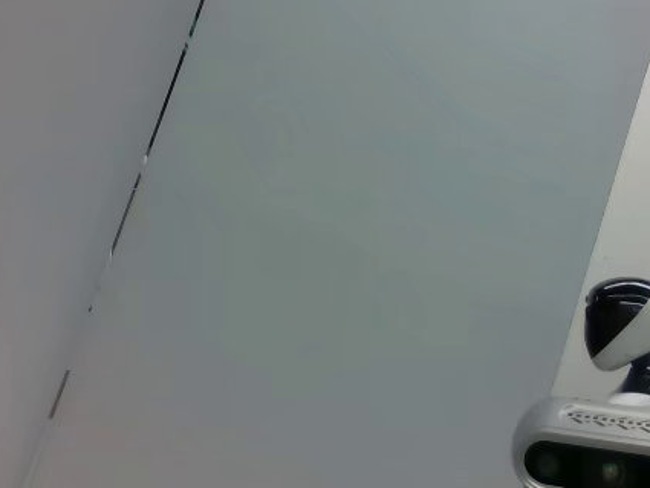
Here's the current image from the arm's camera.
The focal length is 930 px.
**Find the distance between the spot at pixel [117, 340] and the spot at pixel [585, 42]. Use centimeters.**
49.0 cm

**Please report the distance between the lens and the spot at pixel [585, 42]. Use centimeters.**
83.1 cm

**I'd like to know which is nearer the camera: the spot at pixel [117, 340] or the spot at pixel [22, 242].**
the spot at pixel [22, 242]

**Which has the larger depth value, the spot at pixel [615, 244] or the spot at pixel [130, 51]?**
the spot at pixel [615, 244]

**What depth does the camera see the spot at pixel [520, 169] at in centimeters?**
82.0 cm

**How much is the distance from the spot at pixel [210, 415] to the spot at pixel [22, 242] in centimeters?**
23.8 cm

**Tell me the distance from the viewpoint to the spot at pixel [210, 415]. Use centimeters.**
81.2 cm

